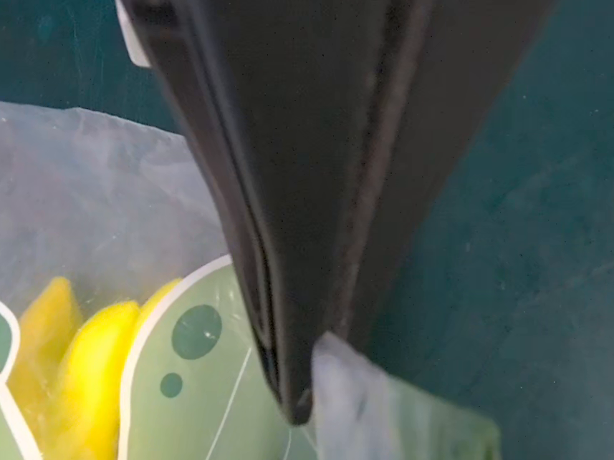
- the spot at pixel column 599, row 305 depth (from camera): 14.1 centimetres
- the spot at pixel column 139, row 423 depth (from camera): 16.0 centimetres
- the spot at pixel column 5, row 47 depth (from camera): 35.1 centimetres
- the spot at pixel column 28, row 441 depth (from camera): 16.2 centimetres
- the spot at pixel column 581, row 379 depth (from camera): 14.0 centimetres
